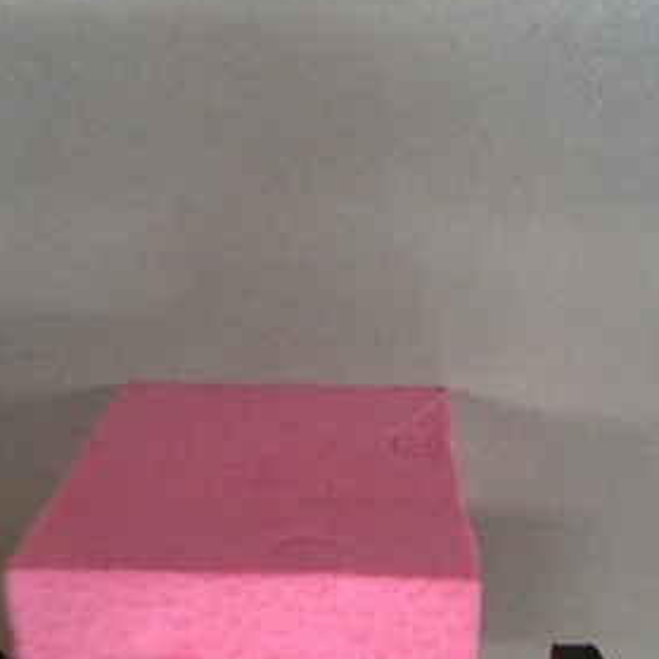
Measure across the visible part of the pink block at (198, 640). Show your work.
True span ≈ 5.5 cm
Endpoints: (17, 640), (475, 640)
Span in the image = 475 − 17 = 458 px
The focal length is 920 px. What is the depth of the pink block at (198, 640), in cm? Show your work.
Distance = focal length × true span ÷ span in the image = 920 × 5.5 ÷ 458 = 11.0 cm
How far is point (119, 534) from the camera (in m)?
0.11
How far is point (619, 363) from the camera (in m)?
0.16
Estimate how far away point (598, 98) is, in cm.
14.8
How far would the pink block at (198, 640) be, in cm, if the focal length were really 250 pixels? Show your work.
Distance = focal length × true span ÷ span in the image = 250 × 5.5 ÷ 458 = 3.0 cm
